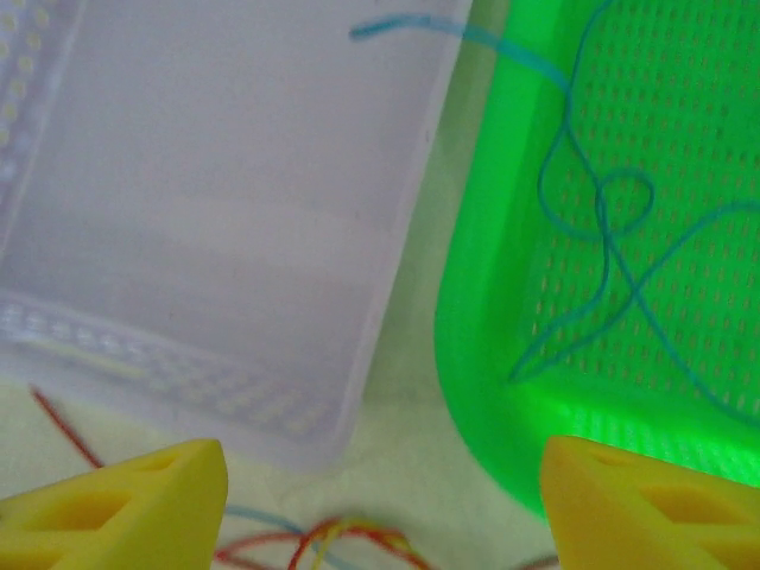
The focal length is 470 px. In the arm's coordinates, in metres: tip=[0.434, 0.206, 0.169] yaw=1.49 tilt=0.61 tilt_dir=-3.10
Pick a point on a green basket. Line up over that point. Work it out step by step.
Green basket: at (666, 94)
Where the gripper would land: (406, 396)
Error right in the picture ≈ 0.138 m
Error up in the picture ≈ 0.153 m
Picture right, in the arm's axes = (cos(yaw), sin(yaw)) = (cos(1.49), sin(1.49)) = (0.081, 0.997)
Picture up, in the arm's axes = (-sin(yaw), cos(yaw)) = (-0.997, 0.081)
Move = error right * picture right + error up * picture up = 0.138 * (0.081, 0.997) + 0.153 * (-0.997, 0.081) = (-0.141, 0.150) m
Target = tip + move = (0.434, 0.206) + (-0.141, 0.150) = (0.293, 0.356) m
Distance to move = sqrt((-0.141)^2 + 0.150^2) = 0.206 m
Lined up before moving (within 0.02 m)? 0.206 >= 0.02, so no
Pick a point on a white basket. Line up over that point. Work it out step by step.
White basket: at (209, 183)
Where the gripper would land: (406, 396)
Error right in the picture ≈ -0.109 m
Error up in the picture ≈ 0.120 m
Picture right, in the arm's axes = (cos(yaw), sin(yaw)) = (cos(1.49), sin(1.49)) = (0.081, 0.997)
Picture up, in the arm's axes = (-sin(yaw), cos(yaw)) = (-0.997, 0.081)
Move = error right * picture right + error up * picture up = -0.109 * (0.081, 0.997) + 0.120 * (-0.997, 0.081) = (-0.128, -0.099) m
Target = tip + move = (0.434, 0.206) + (-0.128, -0.099) = (0.306, 0.107) m
Distance to move = sqrt((-0.128)^2 + (-0.099)^2) = 0.162 m
Lined up before moving (within 0.02 m)? 0.162 >= 0.02, so no
